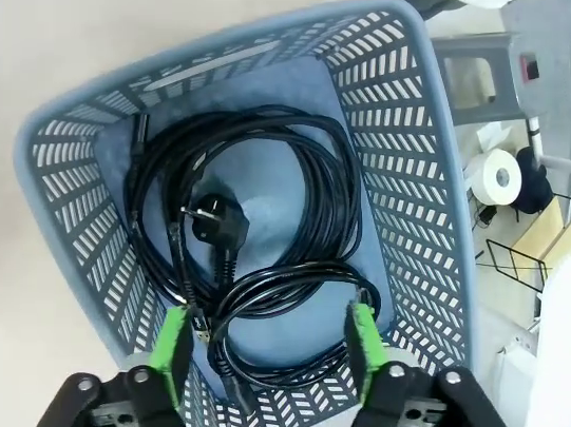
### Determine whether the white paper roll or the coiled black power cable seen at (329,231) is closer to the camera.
the coiled black power cable

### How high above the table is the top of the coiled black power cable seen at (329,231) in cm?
roughly 3.6cm

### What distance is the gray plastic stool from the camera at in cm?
roughly 89.2cm

